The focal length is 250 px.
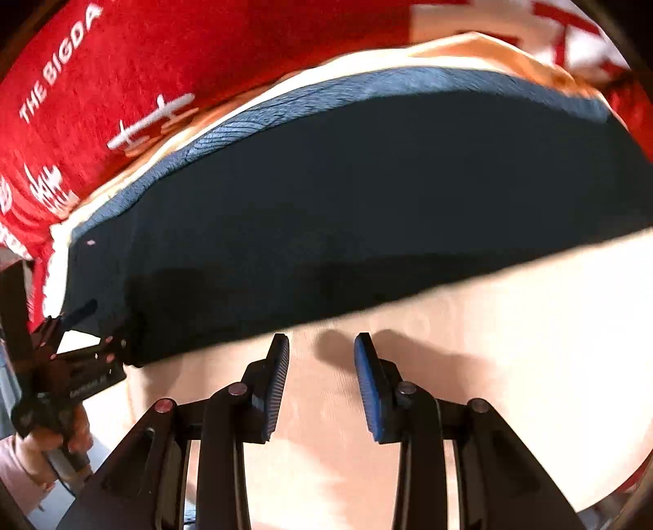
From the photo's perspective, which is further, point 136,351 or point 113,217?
point 113,217

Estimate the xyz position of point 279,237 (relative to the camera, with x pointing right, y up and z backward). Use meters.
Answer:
(-0.028, 0.027, -0.170)

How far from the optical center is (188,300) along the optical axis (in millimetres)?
188

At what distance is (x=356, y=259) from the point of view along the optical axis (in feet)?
0.498

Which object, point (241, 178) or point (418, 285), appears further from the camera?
point (241, 178)

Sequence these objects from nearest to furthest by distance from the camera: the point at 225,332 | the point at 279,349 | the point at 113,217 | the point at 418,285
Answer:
the point at 279,349 → the point at 418,285 → the point at 225,332 → the point at 113,217

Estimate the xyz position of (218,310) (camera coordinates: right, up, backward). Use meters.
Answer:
(-0.077, -0.025, -0.177)

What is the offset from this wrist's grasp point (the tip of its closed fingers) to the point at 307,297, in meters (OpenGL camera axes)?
(-0.009, 0.023, -0.029)

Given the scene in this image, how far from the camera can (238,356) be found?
0.167 meters

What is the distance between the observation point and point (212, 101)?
17.6 centimetres

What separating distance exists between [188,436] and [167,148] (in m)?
0.282

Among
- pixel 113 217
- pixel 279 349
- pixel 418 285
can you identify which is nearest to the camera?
pixel 279 349

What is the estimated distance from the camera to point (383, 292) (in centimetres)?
14.6

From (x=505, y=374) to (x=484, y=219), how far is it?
9.9 centimetres

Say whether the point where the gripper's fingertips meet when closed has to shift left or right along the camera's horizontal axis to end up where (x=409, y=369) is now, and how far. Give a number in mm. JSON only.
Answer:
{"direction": "right", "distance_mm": 52}

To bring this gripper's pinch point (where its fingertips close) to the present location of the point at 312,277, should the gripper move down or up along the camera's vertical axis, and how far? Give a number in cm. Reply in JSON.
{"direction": "up", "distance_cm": 3.7}

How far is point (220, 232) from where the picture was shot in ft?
0.616

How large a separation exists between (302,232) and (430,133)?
0.118 metres

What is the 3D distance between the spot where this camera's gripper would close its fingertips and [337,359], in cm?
2.7

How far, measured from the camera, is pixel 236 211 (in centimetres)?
18.5

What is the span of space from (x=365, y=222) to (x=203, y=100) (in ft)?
0.627

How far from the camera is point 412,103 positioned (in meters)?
0.151

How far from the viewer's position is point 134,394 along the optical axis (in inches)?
8.01

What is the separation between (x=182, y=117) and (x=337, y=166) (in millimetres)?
174

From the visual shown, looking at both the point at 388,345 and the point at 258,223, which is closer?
the point at 388,345

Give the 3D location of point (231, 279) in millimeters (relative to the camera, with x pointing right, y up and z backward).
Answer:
(-66, -2, -178)

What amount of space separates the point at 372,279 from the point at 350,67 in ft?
0.600
